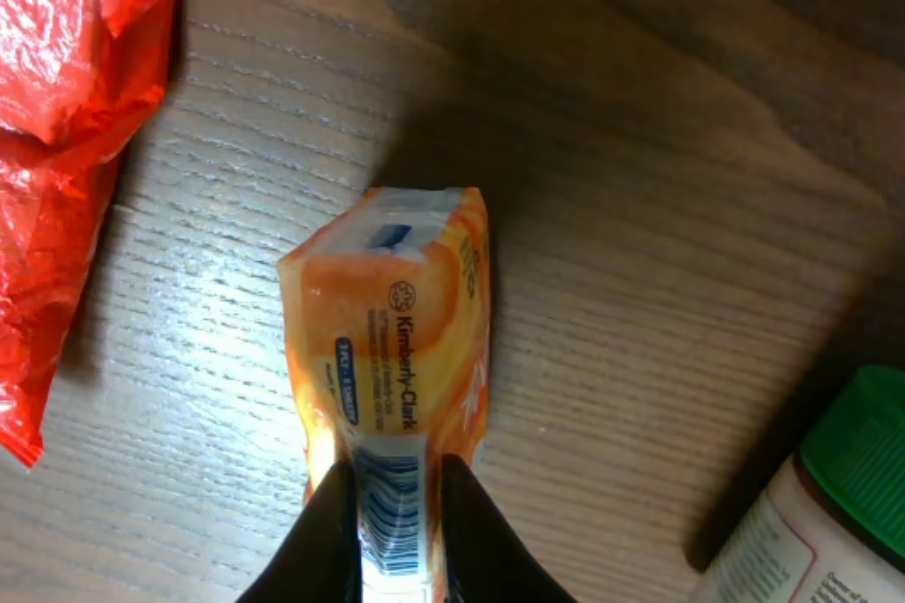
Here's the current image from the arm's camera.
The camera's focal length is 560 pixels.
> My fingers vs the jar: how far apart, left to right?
Right 3.5 inches
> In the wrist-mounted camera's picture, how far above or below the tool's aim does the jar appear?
Down 0.8 inches
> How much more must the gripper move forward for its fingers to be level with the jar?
Around 0.3 inches
